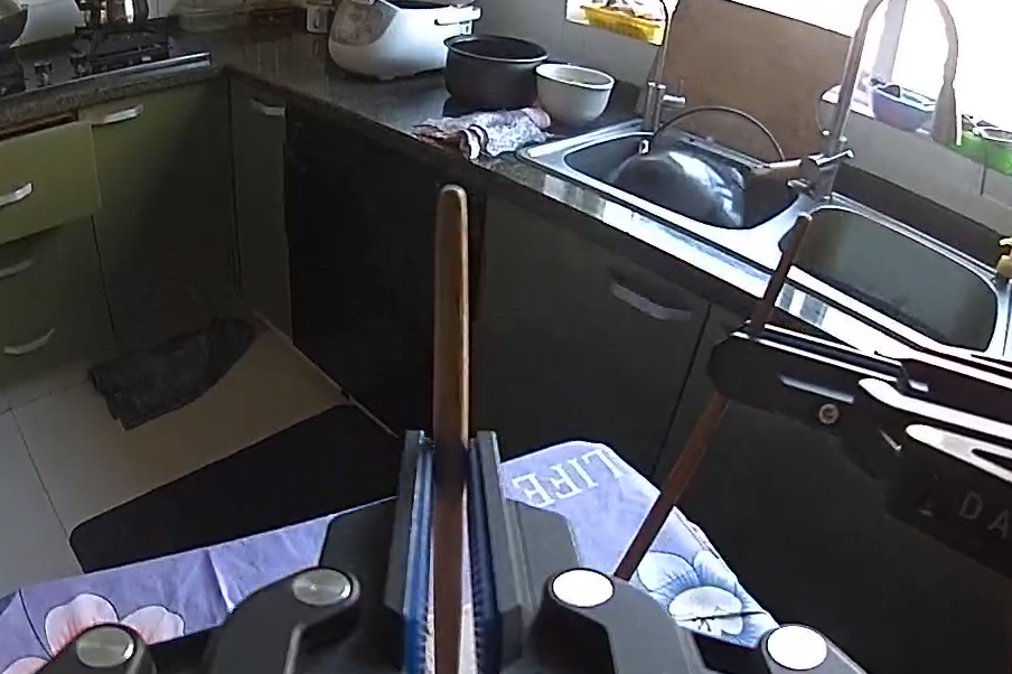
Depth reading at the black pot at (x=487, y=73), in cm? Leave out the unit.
126.8

